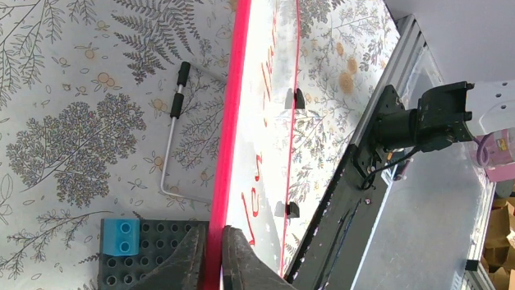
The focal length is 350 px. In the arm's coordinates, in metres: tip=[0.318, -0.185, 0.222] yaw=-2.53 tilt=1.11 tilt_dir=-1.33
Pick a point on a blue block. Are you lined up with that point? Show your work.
Blue block: pixel (120, 229)
Where the gripper would land if it went straight down: (82, 234)
Gap right in the image ~ 0.021 m
Gap up in the image ~ 0.004 m
Image right, in the arm's axes = (cos(yaw), sin(yaw)) = (cos(-2.53), sin(-2.53)) = (-0.819, -0.574)
Image up, in the arm's axes = (-sin(yaw), cos(yaw)) = (0.574, -0.819)
Move = gap right * image right + gap up * image up = 0.021 * (-0.819, -0.574) + 0.004 * (0.574, -0.819) = (-0.015, -0.015) m
Target = tip + move = (0.318, -0.185) + (-0.015, -0.015) = (0.303, -0.200) m
Distance to move = sqrt((-0.015)**2 + (-0.015)**2) = 0.021 m
Lined up (within 0.02 m)? 0.021 >= 0.02, so no
